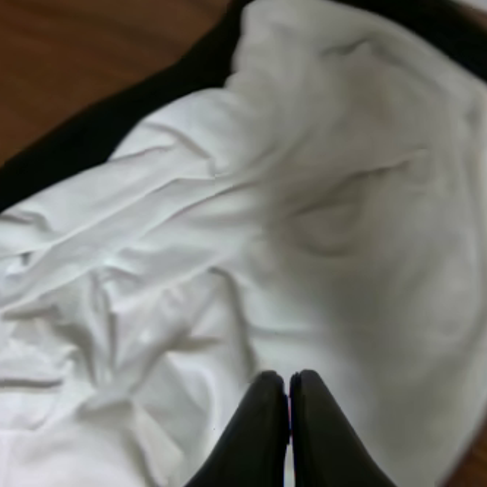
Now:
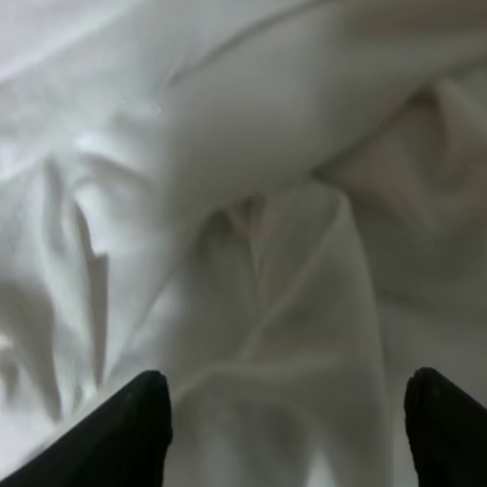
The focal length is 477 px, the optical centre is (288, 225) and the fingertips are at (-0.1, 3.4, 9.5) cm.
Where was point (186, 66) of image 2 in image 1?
[155, 226]
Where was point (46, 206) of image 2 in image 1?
[90, 291]
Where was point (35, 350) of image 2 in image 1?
[86, 354]
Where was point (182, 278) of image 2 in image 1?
[152, 322]
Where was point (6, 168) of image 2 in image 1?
[72, 275]
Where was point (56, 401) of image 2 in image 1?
[94, 379]
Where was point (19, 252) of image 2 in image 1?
[78, 311]
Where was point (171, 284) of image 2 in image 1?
[147, 325]
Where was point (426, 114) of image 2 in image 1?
[261, 243]
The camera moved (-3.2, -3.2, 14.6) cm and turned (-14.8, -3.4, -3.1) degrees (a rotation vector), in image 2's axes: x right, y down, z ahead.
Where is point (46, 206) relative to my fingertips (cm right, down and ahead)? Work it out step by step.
Same point in image 1: (90, 291)
Lens distortion: small
Corrected for the turn = (90, 291) rotated by (14.8, 3.4, 3.1) degrees = (123, 157)
Disparity in x = 123 − 46 = 77 px
Pixels from centre = 123 − 288 = -165 px
Depth = (focal length × move right − pixels from centre × move ahead) ÷ disparity = (477 × (-3.2) − (-165) × 14.6) ÷ 77 = (-1526.4 − (-2409)) ÷ 77 = 882.6 ÷ 77 = 11.5 cm
Right of the camera = (x − centre x) × depth ÷ focal length = (46 − 288) × 11.5 ÷ 477 = -5.8 cm
Down from the camera = (y − centre y) × depth ÷ focal length = (206 − 225) × 11.5 ÷ 477 = -0.5 cm
Offset = (right, down, depth) − fingertips = (-5.8, -0.5, 11.5) − (-0.1, 3.4, 9.5) = (-5.7, -3.9, 2.0) cm
Between the fingers? no
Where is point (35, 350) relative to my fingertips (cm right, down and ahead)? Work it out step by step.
Same point in image 1: (86, 354)
Lens distortion: small
Corrected for the turn = (86, 354) rotated by (14.8, 3.4, 3.1) degrees = (121, 217)
Disparity in y = 217 − 350 = -133 px
Pixels from centre = 217 − 225 = -8 px
Depth = (focal length × move down − pixels from centre × move ahead) ÷ disparity = (477 × (-3.2) − (-8) × 14.6) ÷ (-133) = (-1526.4 − (-116.8)) ÷ (-133) = -1409.6 ÷ (-133) = 10.6 cm
Right of the camera = (x − centre x) × depth ÷ focal length = (35 − 288) × 10.6 ÷ 477 = -5.6 cm
Down from the camera = (y − centre y) × depth ÷ focal length = (350 − 225) × 10.6 ÷ 477 = 2.8 cm
Offset = (right, down, depth) − fingertips = (-5.6, 2.8, 10.6) − (-0.1, 3.4, 9.5) = (-5.5, -0.6, 1.1) cm
Between the fingers? no
